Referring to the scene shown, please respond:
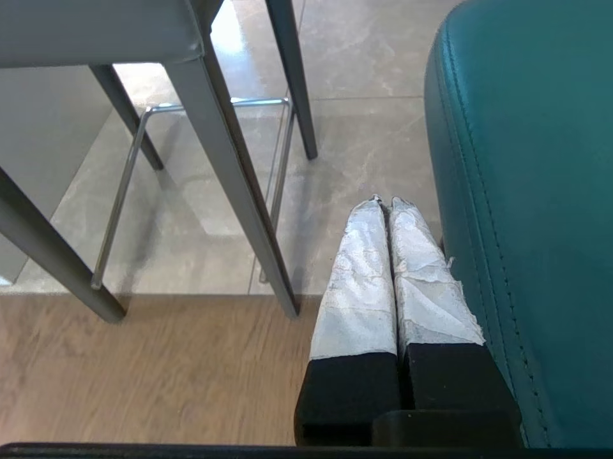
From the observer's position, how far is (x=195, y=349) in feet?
2.685

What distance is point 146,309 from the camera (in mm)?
885

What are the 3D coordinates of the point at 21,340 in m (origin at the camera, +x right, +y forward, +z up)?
(-0.577, 0.891, -0.226)

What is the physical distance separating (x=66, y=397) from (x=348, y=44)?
120.5cm

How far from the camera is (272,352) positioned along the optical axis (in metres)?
0.790

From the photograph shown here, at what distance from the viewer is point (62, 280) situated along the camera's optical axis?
29.12 inches

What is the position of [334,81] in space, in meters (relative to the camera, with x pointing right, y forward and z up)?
(0.086, 1.238, 0.444)

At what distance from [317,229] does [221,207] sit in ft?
0.801

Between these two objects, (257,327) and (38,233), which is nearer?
(38,233)

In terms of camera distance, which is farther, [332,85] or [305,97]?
[332,85]

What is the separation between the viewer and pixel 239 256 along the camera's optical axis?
0.925 meters

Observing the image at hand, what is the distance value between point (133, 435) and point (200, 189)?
1.830 feet

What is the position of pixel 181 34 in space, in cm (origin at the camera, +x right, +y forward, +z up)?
(-11.3, 38.9, 17.8)

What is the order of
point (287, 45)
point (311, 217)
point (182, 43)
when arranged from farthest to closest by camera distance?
1. point (311, 217)
2. point (287, 45)
3. point (182, 43)

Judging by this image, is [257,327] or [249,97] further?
[249,97]

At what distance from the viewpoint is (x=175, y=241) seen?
97.6 centimetres

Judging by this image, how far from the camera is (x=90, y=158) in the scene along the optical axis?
1.189 meters

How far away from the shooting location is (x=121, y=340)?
854mm

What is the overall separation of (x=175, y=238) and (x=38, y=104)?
46.8 cm

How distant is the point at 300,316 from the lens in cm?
82.5

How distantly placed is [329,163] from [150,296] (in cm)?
51.4

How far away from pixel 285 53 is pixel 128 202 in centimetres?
54.3

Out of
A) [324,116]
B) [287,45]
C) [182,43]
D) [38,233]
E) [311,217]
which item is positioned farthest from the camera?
[324,116]
